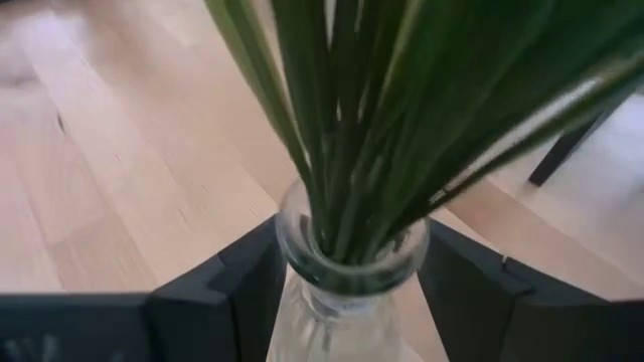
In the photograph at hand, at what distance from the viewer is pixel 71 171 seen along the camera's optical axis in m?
0.260

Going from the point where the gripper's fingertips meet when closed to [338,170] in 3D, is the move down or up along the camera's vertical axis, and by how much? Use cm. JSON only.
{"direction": "up", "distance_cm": 2.1}

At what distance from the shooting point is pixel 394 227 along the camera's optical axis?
0.244 ft

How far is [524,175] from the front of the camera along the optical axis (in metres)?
0.264

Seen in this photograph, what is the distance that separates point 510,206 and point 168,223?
25.7 cm

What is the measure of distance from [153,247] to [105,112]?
0.545 feet

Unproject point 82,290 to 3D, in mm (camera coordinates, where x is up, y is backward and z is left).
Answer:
(-70, -202, 152)

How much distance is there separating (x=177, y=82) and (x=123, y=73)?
64 mm

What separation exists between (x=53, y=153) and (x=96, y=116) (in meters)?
0.050

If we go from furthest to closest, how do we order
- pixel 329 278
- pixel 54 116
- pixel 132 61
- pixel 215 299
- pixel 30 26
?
pixel 30 26 → pixel 132 61 → pixel 54 116 → pixel 329 278 → pixel 215 299

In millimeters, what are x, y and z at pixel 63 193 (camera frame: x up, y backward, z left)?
(-10, -247, 199)

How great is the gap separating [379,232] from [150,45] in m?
0.403

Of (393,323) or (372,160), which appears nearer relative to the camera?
(372,160)

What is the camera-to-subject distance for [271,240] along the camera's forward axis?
0.085 m

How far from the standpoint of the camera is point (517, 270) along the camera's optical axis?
68 mm

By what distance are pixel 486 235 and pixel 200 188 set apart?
217 mm

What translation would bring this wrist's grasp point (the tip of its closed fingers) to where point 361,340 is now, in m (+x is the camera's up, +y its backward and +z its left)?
(-0.074, -0.077, -0.013)

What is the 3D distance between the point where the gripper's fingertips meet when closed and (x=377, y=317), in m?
0.110

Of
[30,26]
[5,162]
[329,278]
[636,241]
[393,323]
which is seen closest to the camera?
[329,278]

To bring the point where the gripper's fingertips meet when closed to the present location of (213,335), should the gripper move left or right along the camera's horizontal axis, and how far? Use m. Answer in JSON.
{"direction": "left", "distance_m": 0.027}

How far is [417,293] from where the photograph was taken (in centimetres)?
20.5

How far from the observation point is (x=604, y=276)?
21.5 centimetres

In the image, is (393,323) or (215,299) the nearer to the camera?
(215,299)

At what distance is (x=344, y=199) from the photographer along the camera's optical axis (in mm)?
72

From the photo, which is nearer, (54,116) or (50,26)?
(54,116)

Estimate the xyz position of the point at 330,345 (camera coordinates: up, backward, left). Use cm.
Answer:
(-9.4, -18.4, -0.5)

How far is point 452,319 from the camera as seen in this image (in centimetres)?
8.0
